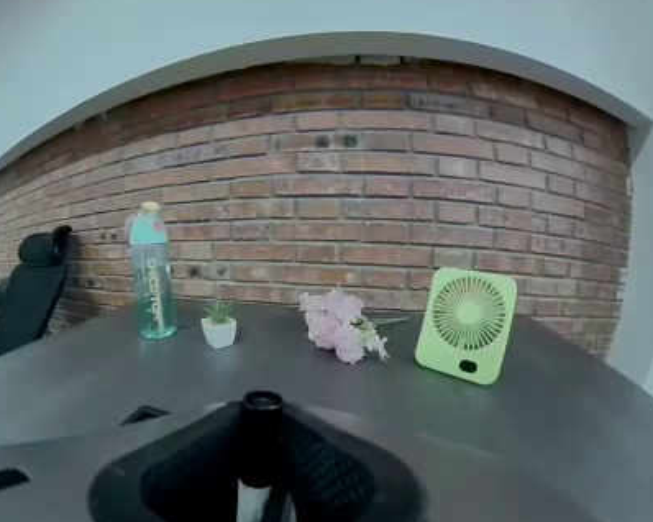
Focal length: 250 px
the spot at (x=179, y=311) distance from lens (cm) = 57.5
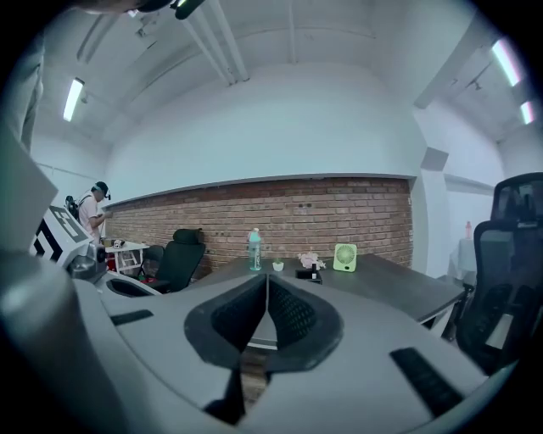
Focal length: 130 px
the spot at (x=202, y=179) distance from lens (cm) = 108.4
